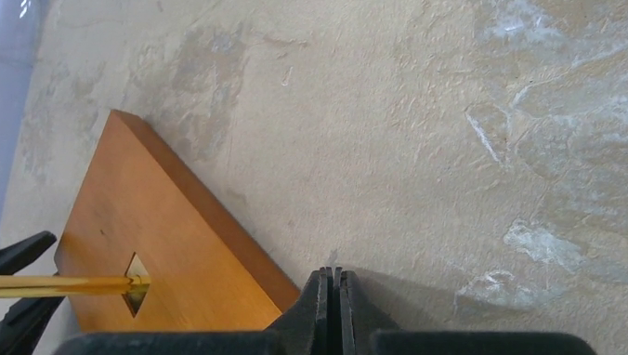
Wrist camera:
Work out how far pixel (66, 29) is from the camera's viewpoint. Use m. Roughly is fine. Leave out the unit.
0.44

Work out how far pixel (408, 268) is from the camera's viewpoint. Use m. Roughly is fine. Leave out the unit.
0.14

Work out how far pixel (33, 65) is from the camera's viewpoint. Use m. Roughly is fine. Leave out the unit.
0.49

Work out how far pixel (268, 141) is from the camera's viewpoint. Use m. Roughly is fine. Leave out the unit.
0.20

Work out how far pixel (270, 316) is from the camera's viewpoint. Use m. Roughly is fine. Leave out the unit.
0.15

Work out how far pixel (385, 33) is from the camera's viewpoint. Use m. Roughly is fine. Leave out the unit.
0.17

